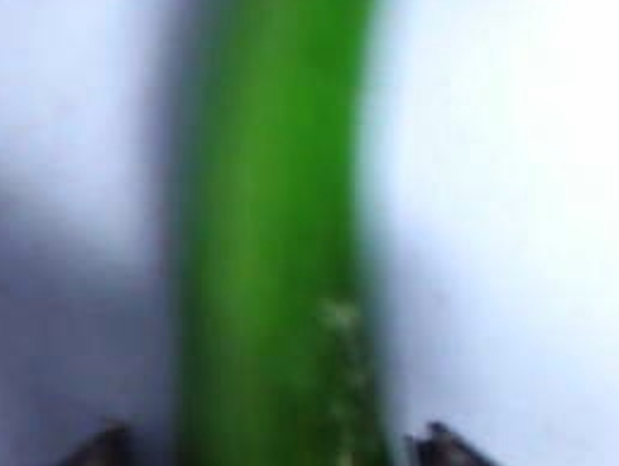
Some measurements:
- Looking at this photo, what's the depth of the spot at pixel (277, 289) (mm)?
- 130 millimeters
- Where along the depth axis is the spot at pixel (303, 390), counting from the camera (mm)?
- 128 millimeters
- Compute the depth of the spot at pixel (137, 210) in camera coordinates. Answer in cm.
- 14.4 centimeters
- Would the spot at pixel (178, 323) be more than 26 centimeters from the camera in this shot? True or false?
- false
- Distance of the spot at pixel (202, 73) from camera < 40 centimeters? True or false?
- true
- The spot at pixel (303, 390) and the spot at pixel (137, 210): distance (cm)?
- 3.5 centimeters
